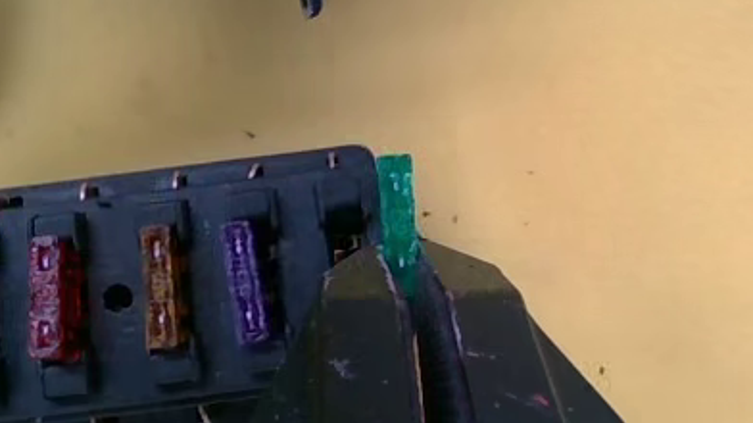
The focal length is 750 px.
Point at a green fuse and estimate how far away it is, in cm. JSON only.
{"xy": [400, 237], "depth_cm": 9.6}
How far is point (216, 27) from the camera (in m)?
0.160
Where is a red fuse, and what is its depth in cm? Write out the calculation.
Pixel: (58, 289)
Edge pixels: (57, 237), (57, 362)
Size in pixels = 362 - 237 = 125 px
True size ≈ 2.0 cm
Distance from the camera = focal length × true size / size in pixels = 750 × 2.0 / 125 = 12.0 cm
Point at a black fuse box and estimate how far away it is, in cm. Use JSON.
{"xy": [79, 331], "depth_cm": 12.3}
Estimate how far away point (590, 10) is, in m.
0.165
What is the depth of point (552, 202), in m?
0.155
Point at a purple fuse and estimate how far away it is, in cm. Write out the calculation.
Pixel: (250, 298)
Edge pixels: (235, 222), (258, 343)
Size in pixels = √((258 - 235)² + (343 - 222)²) = 123 px
True size ≈ 2.0 cm
Distance from the camera = focal length × true size / size in pixels = 750 × 2.0 / 123 = 12.2 cm
